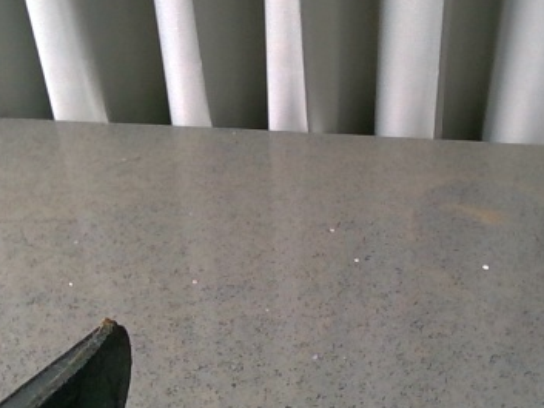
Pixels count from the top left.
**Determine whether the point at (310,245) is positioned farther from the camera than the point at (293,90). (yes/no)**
No.

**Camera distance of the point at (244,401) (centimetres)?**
Roughly 39.4 cm.

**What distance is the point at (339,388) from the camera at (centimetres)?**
Roughly 40.0 cm.

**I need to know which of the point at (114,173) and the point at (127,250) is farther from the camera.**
The point at (114,173).

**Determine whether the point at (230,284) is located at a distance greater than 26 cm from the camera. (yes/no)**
Yes.

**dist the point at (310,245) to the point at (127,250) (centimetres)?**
Roughly 16.1 cm.

